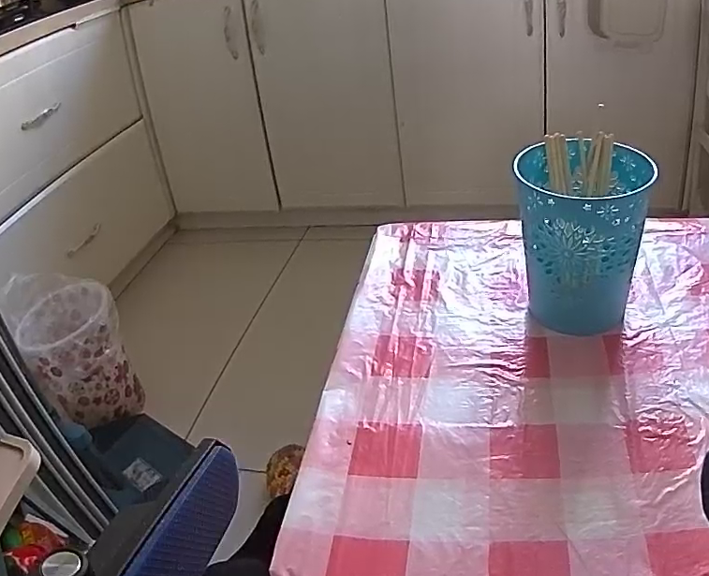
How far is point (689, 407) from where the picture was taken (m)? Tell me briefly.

Depth: 0.422 meters.

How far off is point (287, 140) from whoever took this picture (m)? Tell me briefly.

Point (287, 140) sits about 1.525 meters away.

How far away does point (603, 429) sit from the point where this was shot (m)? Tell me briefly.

I'd estimate 0.429 meters.

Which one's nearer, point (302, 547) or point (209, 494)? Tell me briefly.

Point (209, 494) is closer to the camera.

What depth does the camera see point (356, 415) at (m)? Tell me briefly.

Close to 0.487 meters.

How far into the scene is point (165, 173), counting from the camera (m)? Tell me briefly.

Approximately 1.691 meters.

